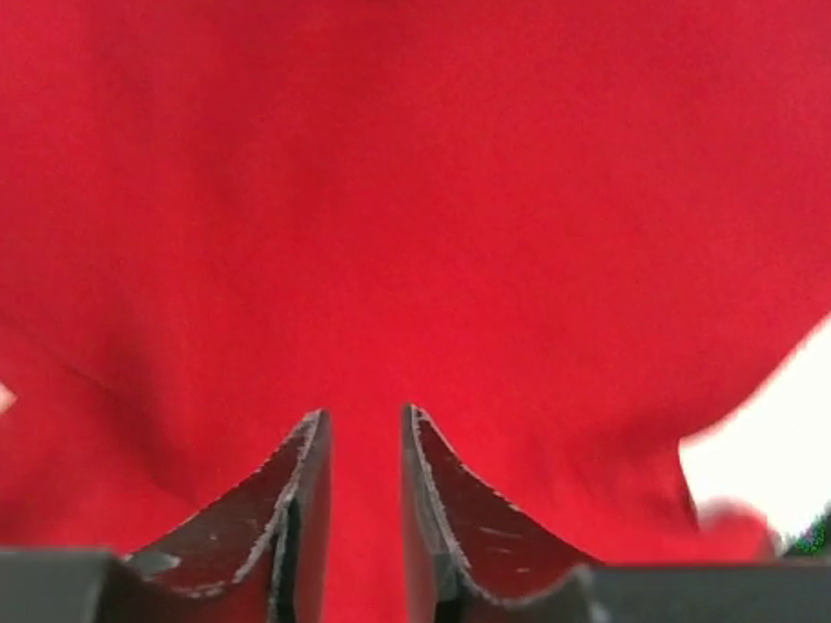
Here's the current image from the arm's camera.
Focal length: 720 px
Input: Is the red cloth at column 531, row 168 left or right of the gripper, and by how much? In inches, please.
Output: 2.9 in to the right
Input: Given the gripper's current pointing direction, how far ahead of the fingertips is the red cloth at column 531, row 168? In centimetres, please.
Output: 17.5 cm
